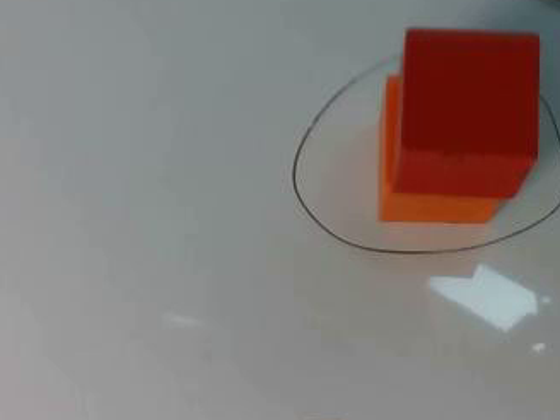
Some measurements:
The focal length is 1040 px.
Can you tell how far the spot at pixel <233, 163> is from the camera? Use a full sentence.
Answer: The spot at pixel <233, 163> is at a depth of 485 millimetres.
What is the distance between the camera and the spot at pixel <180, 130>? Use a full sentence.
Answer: Measured from the camera, the spot at pixel <180, 130> is 497 millimetres away.
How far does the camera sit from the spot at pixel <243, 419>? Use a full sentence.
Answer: The distance from the camera to the spot at pixel <243, 419> is 410 millimetres.
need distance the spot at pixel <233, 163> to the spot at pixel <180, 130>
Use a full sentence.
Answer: The direct distance between the spot at pixel <233, 163> and the spot at pixel <180, 130> works out to 32 millimetres.
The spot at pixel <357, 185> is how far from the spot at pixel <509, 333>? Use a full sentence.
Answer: The vector from the spot at pixel <509, 333> to the spot at pixel <357, 185> has a length of 98 millimetres.
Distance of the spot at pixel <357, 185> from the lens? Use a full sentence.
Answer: Looking through the camera, the spot at pixel <357, 185> is about 473 millimetres away.
